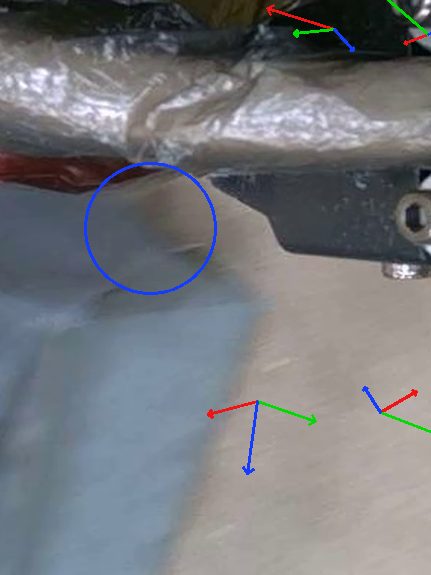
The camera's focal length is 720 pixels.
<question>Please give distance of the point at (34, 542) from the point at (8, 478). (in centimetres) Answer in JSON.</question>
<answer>{"result_cm": 11.8}</answer>
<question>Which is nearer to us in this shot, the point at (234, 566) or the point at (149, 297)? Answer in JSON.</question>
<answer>{"result": "point at (149, 297)"}</answer>
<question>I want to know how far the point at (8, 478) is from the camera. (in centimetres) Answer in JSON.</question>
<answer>{"result_cm": 57.2}</answer>
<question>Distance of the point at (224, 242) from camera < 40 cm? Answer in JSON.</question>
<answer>{"result": false}</answer>
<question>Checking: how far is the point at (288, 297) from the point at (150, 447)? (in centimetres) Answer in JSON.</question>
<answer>{"result_cm": 17.0}</answer>
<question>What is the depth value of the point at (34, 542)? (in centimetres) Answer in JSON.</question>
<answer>{"result_cm": 66.1}</answer>
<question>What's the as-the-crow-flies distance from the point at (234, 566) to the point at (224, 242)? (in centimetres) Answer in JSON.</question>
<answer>{"result_cm": 31.9}</answer>
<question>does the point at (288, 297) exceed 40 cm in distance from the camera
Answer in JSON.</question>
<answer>{"result": true}</answer>
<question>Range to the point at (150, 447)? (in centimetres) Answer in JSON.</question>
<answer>{"result_cm": 69.1}</answer>
